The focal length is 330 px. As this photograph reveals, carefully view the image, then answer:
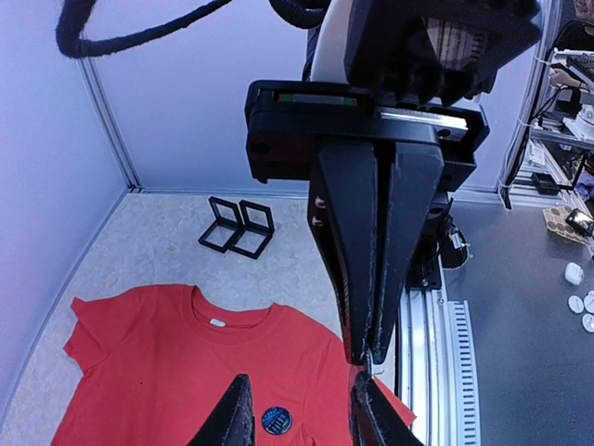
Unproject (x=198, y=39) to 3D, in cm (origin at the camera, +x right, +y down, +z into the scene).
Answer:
(-20.8, -38.4, 59.0)

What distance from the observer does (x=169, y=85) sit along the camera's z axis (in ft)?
2.214

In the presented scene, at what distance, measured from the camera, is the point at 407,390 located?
1.436 feet

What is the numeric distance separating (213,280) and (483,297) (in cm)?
51.6

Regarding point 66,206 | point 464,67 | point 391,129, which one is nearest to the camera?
point 464,67

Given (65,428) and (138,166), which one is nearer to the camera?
(65,428)

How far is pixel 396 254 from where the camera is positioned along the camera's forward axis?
0.338ft

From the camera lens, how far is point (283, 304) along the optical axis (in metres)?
0.569

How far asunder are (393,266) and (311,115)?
0.058 meters

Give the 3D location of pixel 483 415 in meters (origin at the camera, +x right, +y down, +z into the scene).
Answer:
(0.283, 0.293, 0.385)

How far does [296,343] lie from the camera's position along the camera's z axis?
1.662 feet

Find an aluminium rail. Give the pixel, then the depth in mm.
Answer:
(436, 353), 473 mm

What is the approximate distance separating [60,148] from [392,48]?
79.2 centimetres

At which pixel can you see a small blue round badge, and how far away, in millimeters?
(276, 421), 417 millimeters

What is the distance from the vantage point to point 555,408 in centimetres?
36.1

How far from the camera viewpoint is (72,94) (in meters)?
0.612

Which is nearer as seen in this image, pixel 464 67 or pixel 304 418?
pixel 464 67

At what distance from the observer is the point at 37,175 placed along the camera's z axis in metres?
0.543

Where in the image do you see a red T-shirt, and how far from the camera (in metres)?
[168, 353], 0.502 metres

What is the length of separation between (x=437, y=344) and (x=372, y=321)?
464 mm
